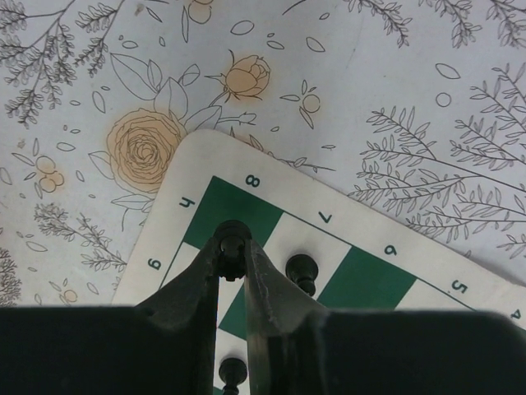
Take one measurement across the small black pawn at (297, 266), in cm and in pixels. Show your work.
Real span ≈ 1.5 cm
Endpoints: (289, 259), (314, 280)
Span in pixels = √((314 - 289)² + (280 - 259)²) = 33 px
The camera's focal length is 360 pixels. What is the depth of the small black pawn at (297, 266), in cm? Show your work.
Distance = focal length × real span / span in pixels = 360 × 1.5 / 33 = 16.4 cm
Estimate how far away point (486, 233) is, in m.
0.17
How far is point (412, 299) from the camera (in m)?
0.18
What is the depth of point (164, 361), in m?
0.05
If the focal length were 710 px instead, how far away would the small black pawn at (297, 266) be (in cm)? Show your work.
Distance = focal length × real span / span in pixels = 710 × 1.5 / 33 = 32.3 cm
